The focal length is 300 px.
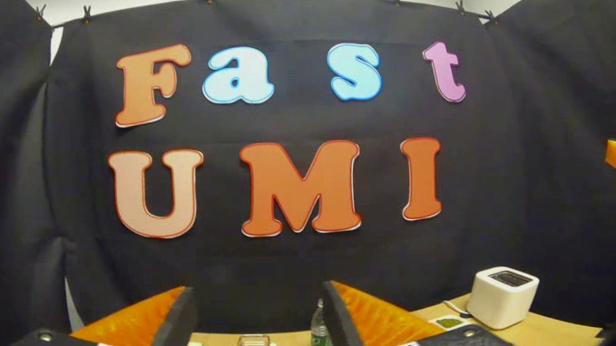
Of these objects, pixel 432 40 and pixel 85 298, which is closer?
pixel 85 298

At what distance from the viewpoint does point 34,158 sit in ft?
2.08

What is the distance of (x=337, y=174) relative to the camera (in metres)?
0.89

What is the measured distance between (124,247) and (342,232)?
0.71 meters

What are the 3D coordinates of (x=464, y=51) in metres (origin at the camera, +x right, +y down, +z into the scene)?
(0.749, -0.584, 1.061)

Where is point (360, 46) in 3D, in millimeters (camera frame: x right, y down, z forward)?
(211, -513, 949)

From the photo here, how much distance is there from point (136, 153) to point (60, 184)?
318 millimetres

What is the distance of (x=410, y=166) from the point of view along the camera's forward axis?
3.094 ft

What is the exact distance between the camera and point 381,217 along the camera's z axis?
0.92m

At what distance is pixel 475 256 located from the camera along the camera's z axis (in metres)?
0.99

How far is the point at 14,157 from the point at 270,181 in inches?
33.63

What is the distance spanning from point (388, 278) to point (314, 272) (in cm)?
27.1

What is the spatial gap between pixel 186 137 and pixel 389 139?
2.180 ft

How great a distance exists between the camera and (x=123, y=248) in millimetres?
780

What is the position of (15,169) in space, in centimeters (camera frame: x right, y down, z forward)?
(-89.0, 2.6, 54.5)

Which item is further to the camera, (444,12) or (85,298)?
(444,12)

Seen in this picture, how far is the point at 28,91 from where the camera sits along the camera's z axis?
61.8cm

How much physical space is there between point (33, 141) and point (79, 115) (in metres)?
0.21

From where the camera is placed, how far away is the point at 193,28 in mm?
863

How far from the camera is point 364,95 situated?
3.082ft
